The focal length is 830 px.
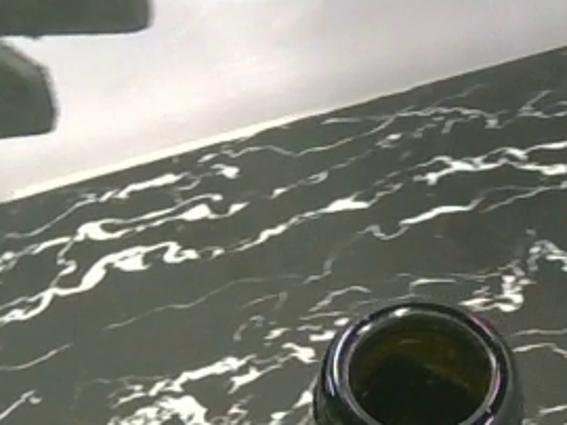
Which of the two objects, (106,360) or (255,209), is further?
(255,209)

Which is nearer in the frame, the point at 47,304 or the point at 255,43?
the point at 47,304

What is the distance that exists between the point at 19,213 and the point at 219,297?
184mm

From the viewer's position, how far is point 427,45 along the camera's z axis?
2.459 feet

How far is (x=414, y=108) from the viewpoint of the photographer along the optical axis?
0.688m

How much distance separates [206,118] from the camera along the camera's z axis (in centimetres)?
71.6

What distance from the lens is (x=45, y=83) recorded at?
175 mm

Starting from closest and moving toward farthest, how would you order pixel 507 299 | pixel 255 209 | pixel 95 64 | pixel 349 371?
pixel 349 371 → pixel 507 299 → pixel 255 209 → pixel 95 64

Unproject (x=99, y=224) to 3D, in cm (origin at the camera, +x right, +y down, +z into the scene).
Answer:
(-13.2, 1.1, 63.8)

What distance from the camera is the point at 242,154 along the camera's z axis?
2.209 ft

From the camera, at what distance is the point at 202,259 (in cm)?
59.6

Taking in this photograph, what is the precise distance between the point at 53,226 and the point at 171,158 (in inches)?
4.07

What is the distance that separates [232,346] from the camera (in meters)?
0.536

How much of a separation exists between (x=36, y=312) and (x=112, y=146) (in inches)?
6.96

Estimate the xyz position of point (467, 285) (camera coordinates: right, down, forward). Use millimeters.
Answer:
(123, 48, 544)

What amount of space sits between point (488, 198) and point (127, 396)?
0.287 meters

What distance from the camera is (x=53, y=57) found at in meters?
0.669

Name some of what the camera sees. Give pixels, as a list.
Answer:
- dark green glass wine bottle [416,388]
